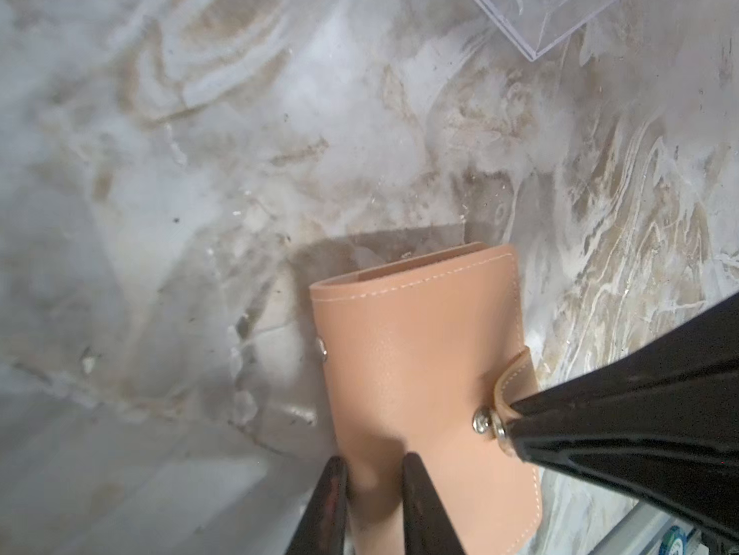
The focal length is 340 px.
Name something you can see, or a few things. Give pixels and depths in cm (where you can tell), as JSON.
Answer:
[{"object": "metal snap button", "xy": [482, 420], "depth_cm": 10.7}, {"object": "clear acrylic rack", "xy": [540, 9]}]

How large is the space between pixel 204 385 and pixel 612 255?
205 mm

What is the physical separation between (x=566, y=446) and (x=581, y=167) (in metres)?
0.13

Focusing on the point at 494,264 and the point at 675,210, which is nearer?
the point at 494,264

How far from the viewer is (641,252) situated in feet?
0.66

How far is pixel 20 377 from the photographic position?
0.07 metres

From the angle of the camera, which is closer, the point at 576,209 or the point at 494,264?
the point at 494,264

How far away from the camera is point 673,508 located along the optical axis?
0.09m

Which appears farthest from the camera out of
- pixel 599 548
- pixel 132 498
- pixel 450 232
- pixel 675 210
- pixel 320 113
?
pixel 675 210

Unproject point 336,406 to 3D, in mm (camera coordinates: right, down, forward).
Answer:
(-9, 33, 92)

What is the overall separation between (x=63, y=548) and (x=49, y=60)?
98 millimetres

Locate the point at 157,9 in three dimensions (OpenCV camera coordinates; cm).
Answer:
(-4.9, -5.8, 8.1)

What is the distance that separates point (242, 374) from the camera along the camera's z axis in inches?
3.58

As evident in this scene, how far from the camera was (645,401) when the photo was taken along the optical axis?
0.255 feet

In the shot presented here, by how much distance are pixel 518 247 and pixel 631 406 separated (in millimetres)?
77

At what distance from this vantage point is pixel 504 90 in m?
0.14

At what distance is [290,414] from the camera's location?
9.7 centimetres

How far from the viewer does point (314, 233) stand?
10.0 centimetres
